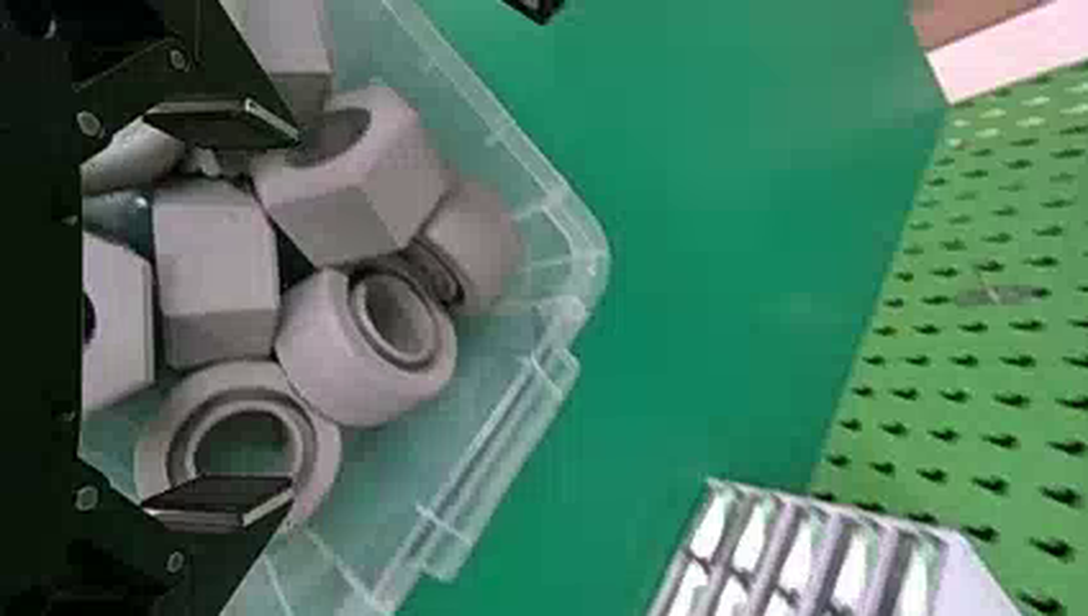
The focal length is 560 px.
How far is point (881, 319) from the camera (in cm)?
74.3
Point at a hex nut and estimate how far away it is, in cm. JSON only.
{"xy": [373, 193], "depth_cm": 26.2}
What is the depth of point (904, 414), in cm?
63.1
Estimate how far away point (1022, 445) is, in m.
0.53
